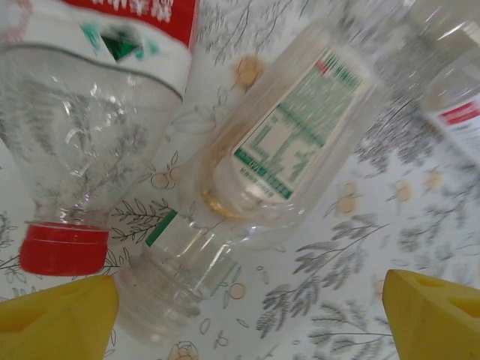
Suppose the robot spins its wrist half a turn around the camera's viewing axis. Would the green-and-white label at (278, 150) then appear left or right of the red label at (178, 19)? left
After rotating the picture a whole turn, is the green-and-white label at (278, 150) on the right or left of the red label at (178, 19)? right
